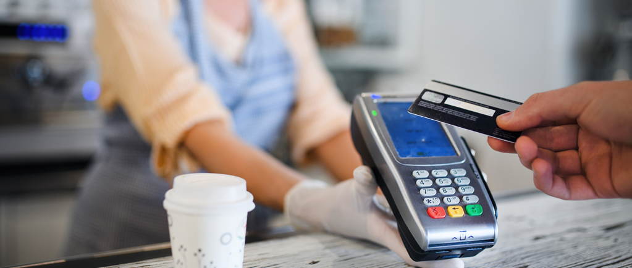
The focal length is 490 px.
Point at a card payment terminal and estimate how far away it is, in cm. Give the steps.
Pixel: (424, 179)
Endpoints: (365, 92), (476, 253)
Apparent size = √((476 - 365)² + (253 - 92)²) = 196 px
Actual size ≈ 14.8 cm
Distance from the camera = focal length × actual size / apparent size = 490 × 14.8 / 196 = 37.0 cm
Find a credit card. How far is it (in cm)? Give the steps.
Pixel: (464, 109)
Endpoints: (418, 97), (521, 132)
Apparent size = √((521 - 418)² + (132 - 97)²) = 109 px
Actual size ≈ 7.8 cm
Distance from the camera = focal length × actual size / apparent size = 490 × 7.8 / 109 = 35.1 cm
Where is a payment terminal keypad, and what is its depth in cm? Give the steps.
Pixel: (447, 192)
Endpoints: (412, 175), (484, 212)
Apparent size = √((484 - 412)² + (212 - 175)²) = 81 px
Actual size ≈ 6.0 cm
Distance from the camera = focal length × actual size / apparent size = 490 × 6.0 / 81 = 36.3 cm
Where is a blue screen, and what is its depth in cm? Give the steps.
Pixel: (414, 132)
Endpoints: (377, 107), (456, 155)
Apparent size = √((456 - 377)² + (155 - 107)²) = 92 px
Actual size ≈ 7.6 cm
Distance from the camera = focal length × actual size / apparent size = 490 × 7.6 / 92 = 40.5 cm
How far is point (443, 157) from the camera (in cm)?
39.5
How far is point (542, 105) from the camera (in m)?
0.341
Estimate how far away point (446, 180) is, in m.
0.375
